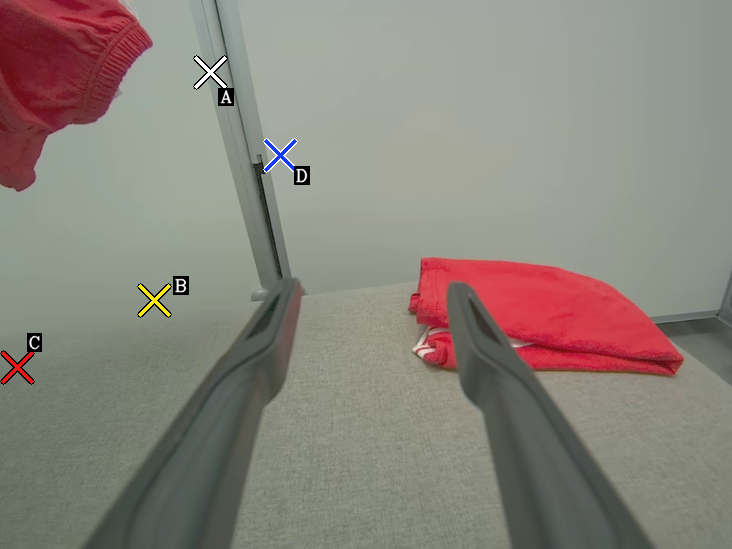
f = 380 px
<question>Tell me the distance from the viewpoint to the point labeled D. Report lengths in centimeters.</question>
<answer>65</answer>
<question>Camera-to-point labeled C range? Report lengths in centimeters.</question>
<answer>38</answer>
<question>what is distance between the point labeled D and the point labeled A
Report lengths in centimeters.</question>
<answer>16</answer>
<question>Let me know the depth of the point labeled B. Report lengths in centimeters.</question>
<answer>76</answer>
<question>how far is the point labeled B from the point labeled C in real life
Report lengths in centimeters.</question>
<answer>39</answer>
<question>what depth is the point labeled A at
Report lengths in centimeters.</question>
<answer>59</answer>
